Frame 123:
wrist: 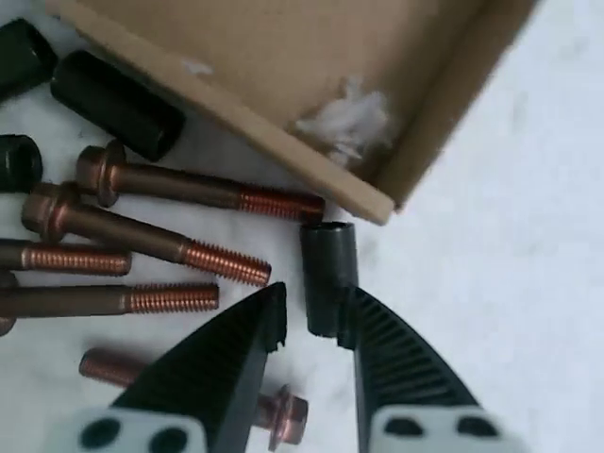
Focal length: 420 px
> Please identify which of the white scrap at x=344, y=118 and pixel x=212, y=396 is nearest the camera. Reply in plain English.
Measured from the camera, the closer of the white scrap at x=344, y=118 and pixel x=212, y=396 is pixel x=212, y=396.
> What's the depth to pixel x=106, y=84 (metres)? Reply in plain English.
Relative to the camera, pixel x=106, y=84 sits at a depth of 0.119m.
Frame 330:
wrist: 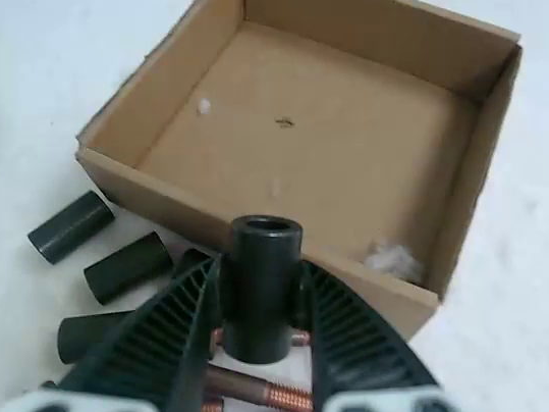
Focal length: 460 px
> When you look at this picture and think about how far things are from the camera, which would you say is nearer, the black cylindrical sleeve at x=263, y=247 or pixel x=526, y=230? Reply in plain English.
Between pixel x=526, y=230 and the black cylindrical sleeve at x=263, y=247, the nearer to the camera turns out to be the black cylindrical sleeve at x=263, y=247.
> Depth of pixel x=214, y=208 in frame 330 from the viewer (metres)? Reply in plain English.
Along the camera's viewing axis, pixel x=214, y=208 in frame 330 is 0.181m out.
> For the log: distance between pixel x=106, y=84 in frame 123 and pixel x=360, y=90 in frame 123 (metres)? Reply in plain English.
From pixel x=106, y=84 in frame 123 to pixel x=360, y=90 in frame 123 it is 0.076m.
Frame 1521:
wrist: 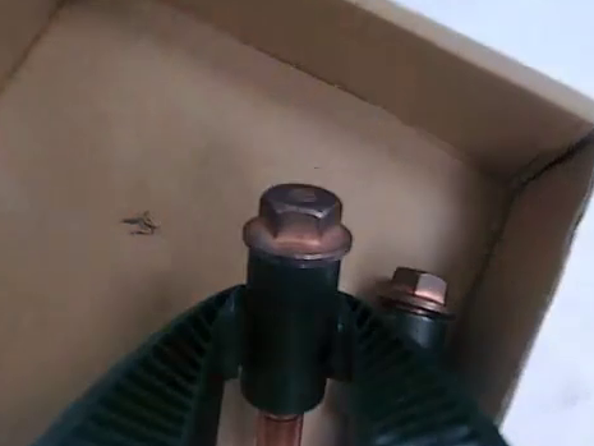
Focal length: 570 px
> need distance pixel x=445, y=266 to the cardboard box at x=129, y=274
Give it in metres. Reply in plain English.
Pixel x=445, y=266 and the cardboard box at x=129, y=274 sit about 0.092m from each other.
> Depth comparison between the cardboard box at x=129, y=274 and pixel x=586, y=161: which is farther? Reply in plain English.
Out of the cardboard box at x=129, y=274 and pixel x=586, y=161, the one further from the camera is the cardboard box at x=129, y=274.
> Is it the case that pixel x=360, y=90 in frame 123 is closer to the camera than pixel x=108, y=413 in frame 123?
no
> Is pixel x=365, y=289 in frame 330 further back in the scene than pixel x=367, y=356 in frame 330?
yes
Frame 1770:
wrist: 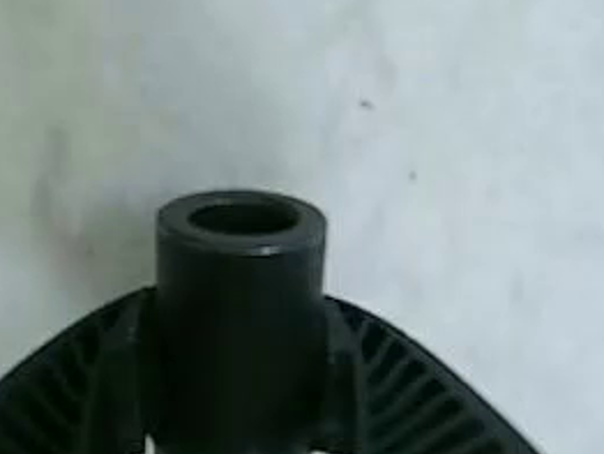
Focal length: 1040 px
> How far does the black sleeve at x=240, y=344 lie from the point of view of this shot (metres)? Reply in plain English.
The distance from the camera to the black sleeve at x=240, y=344 comes out to 0.114m.
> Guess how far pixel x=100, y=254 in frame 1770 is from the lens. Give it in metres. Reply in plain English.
The depth at pixel x=100, y=254 in frame 1770 is 0.139m.
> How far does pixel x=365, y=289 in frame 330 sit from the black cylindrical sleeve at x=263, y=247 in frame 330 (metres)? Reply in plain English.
A straight line from the black cylindrical sleeve at x=263, y=247 in frame 330 to pixel x=365, y=289 in frame 330 would be 0.068m long.
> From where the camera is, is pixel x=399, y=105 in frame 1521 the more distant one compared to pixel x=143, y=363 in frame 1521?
yes
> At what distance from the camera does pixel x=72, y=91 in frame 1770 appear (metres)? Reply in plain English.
Pixel x=72, y=91 in frame 1770 is at a depth of 0.131m.
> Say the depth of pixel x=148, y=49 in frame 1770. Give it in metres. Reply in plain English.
Seen from the camera, pixel x=148, y=49 in frame 1770 lies at a depth of 0.130m.
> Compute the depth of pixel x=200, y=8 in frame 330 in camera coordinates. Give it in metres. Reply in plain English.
From the lens, pixel x=200, y=8 in frame 330 is about 0.243m away.
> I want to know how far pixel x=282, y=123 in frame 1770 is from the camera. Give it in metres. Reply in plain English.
In camera coordinates, pixel x=282, y=123 in frame 1770 has a depth of 0.133m.
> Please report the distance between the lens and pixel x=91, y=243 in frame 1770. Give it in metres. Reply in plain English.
Along the camera's viewing axis, pixel x=91, y=243 in frame 1770 is 0.138m out.
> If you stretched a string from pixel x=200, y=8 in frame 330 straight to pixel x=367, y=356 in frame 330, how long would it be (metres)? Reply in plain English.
Measured point to point, pixel x=200, y=8 in frame 330 and pixel x=367, y=356 in frame 330 are 0.211m apart.
